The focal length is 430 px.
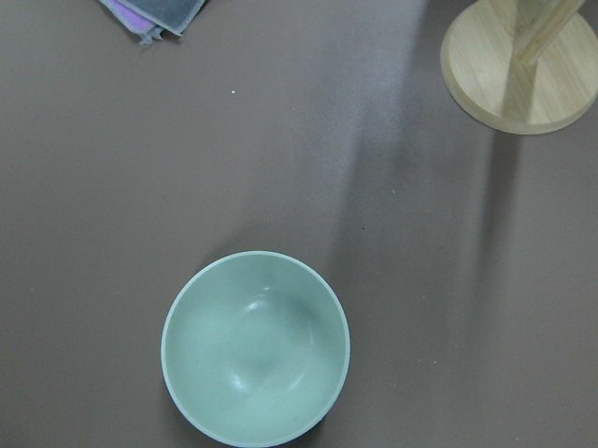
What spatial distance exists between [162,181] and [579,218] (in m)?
0.38

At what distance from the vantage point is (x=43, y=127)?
0.42m

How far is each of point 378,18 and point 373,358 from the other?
33.0cm

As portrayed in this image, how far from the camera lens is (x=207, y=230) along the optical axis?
389mm

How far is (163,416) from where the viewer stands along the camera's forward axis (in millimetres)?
351

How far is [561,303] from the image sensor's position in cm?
36.1

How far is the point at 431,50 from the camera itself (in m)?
0.42

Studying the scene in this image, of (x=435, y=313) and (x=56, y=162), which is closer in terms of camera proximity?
(x=435, y=313)

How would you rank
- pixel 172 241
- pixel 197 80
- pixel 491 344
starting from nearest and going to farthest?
pixel 491 344 → pixel 172 241 → pixel 197 80

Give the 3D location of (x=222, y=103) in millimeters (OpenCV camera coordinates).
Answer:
(-75, -116, 419)

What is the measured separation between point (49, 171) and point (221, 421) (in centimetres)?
28.1

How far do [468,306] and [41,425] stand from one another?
14.44 inches

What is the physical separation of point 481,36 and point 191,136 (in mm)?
295

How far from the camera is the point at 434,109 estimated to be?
40.9 cm

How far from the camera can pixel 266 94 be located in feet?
1.38

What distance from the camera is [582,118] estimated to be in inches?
15.80

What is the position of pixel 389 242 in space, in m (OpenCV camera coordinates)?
(0.078, 0.017, 0.380)

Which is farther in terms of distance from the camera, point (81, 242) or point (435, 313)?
point (81, 242)

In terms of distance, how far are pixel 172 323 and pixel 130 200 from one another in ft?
0.46

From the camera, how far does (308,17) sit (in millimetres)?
440

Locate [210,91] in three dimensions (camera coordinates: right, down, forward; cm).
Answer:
(-8.8, -12.9, 42.3)

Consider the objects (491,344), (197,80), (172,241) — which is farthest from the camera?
(197,80)
